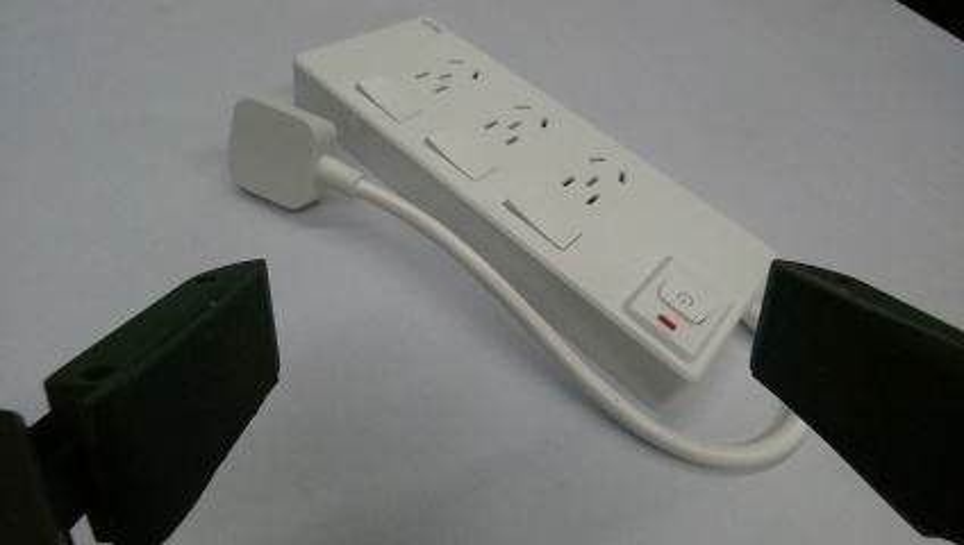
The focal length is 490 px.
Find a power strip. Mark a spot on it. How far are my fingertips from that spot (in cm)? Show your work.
Where the fingertips would meet: at (526, 301), depth ~ 11.2 cm
Power strip: at (630, 264), depth ~ 18.2 cm
Forward = object depth - fingertip depth = 18.2 - 11.2 = 7.0 cm
Right of the fingertips ~ 4.5 cm
Down from the fingertips ~ -0.9 cm
Distance = sqrt(forward**2 + right**2 + down**2) = sqrt(7.0**2 + 4.5**2 + (-0.9)**2) = 8.4 cm
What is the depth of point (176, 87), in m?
0.228
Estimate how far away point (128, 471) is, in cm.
5.6
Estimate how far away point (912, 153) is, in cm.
34.2
